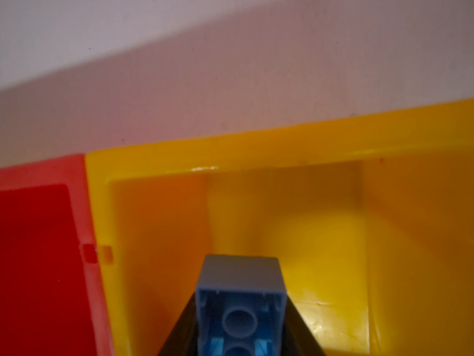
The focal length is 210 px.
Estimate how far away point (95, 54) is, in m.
0.16
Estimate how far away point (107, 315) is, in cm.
8.0
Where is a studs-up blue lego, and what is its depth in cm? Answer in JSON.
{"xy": [241, 295], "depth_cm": 7.4}
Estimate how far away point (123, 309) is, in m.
0.08
